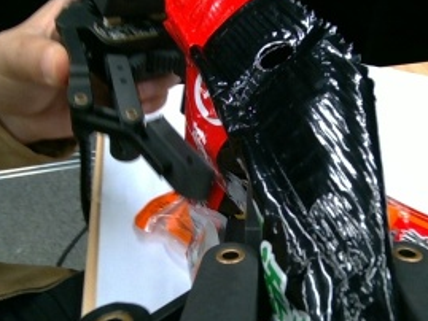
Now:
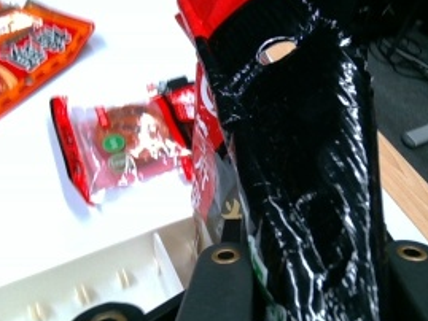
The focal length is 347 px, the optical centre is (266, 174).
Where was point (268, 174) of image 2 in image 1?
moved
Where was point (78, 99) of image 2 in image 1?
out of view
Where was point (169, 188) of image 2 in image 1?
out of view
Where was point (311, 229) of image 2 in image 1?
on the gripper
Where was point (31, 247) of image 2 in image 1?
out of view
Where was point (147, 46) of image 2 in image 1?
out of view
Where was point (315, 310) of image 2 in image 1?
moved
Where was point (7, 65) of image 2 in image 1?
hidden
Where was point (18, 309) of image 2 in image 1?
out of view
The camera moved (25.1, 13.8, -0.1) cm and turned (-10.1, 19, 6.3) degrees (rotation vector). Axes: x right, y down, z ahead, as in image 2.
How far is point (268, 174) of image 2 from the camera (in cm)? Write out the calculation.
Same point in image 1: it moved, so can't triangulate
Estimated depth ≈ 7.6 cm
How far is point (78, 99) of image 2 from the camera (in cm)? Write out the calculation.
Same point in image 1: out of view, so can't triangulate
Estimated depth ≈ 32.7 cm
